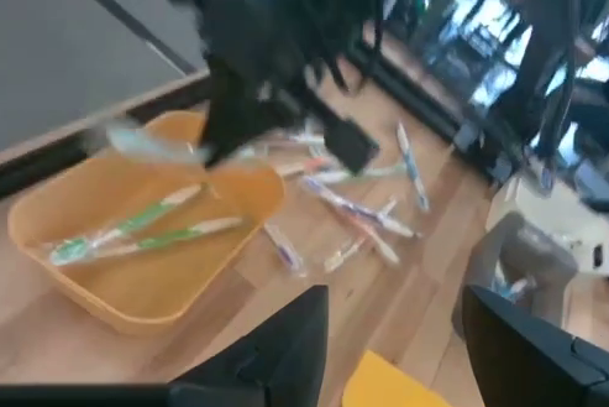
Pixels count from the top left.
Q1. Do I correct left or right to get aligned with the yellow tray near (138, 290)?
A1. Left for the yellow tray near (138, 290).

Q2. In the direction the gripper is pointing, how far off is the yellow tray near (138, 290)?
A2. Approximately 225 millimetres.

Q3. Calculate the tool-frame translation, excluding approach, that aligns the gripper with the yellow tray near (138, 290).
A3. Shift 219 millimetres to the left and 124 millimetres down.

